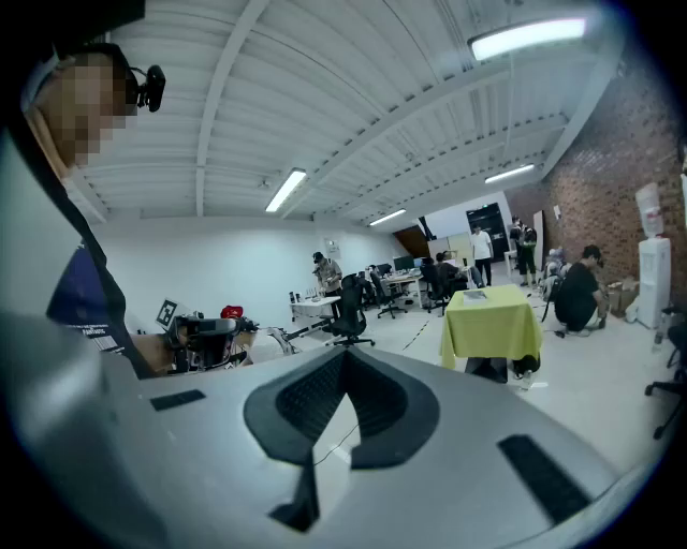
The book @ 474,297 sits 1.07 meters from the camera.
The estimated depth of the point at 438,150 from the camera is 2.26 meters.
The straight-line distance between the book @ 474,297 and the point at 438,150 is 2.69 meters.
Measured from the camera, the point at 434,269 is 2.86 meters away.
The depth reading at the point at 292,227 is 3.81 meters.
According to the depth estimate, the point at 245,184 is 2.32 meters from the camera.
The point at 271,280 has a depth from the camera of 3.23 meters.
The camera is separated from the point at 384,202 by 4.46 meters.
